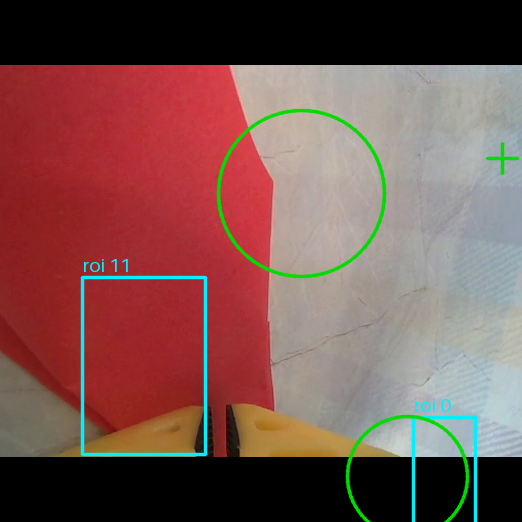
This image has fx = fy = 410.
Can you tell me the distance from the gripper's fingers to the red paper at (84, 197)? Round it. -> 6 cm
